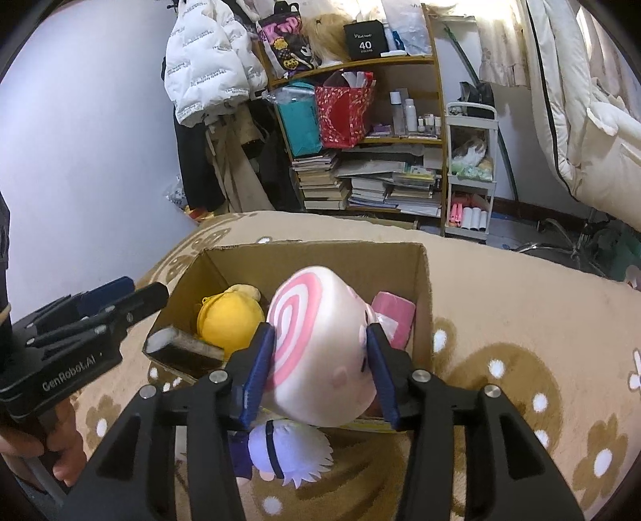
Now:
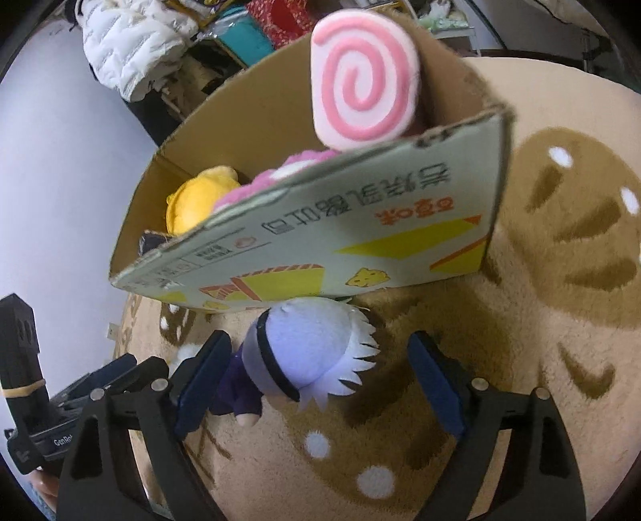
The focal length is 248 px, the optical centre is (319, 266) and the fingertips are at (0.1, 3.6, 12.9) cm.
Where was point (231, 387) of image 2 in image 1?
[236, 460]
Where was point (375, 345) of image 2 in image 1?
[331, 460]
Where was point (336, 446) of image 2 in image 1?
[286, 508]
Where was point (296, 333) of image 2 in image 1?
[290, 444]
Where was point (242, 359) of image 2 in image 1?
[248, 446]
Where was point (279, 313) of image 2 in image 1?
[282, 429]
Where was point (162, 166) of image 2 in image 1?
[204, 263]
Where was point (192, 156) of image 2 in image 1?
[231, 270]
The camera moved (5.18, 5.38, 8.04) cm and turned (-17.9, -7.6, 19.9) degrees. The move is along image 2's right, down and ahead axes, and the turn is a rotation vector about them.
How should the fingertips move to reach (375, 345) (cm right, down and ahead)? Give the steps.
Match in image 1: (331, 460)
Lens distortion: too large to triangulate
Estimated depth: about 11.4 cm
Right of the camera: about 2.7 cm
Down from the camera: about 3.9 cm
Offset = (right, down, depth) - fingertips = (2.7, 3.9, 11.4) - (0.1, 3.6, 12.9) = (2.6, 0.3, -1.5) cm
Between the fingers? maybe
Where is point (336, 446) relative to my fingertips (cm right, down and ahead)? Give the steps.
Match in image 1: (286, 508)
Lens distortion: too large to triangulate
Estimated depth: about 12.8 cm
Right of the camera: about 1.1 cm
Down from the camera: about 11.6 cm
Offset = (right, down, depth) - fingertips = (1.1, 11.6, 12.8) - (0.1, 3.6, 12.9) = (1.0, 8.0, -0.1) cm
Between the fingers? no
